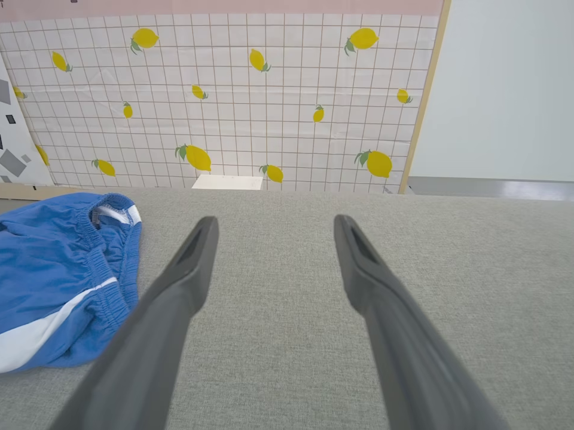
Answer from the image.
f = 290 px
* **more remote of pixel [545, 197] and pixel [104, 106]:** Pixel [545, 197]
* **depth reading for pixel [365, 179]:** 39 in
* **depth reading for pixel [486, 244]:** 14 in
